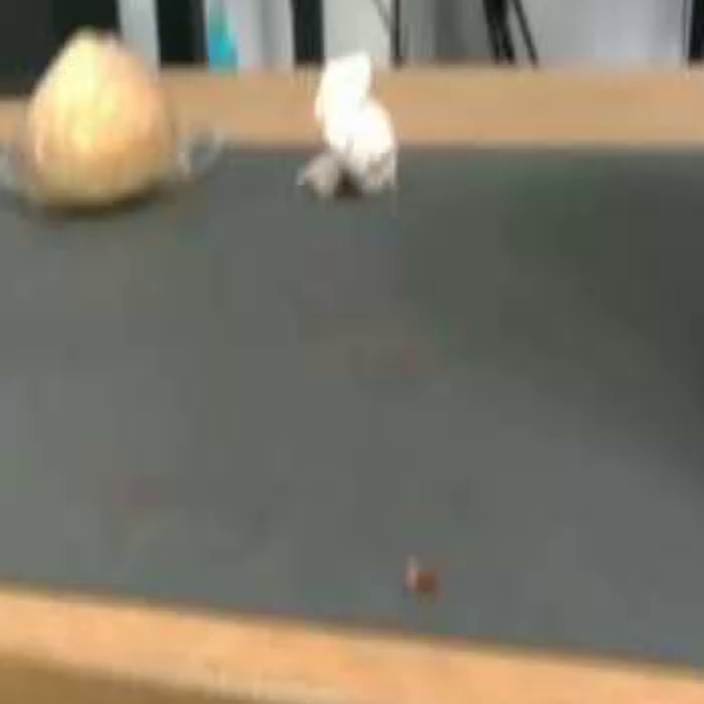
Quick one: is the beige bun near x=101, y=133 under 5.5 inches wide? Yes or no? yes
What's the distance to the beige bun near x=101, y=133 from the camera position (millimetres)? 486
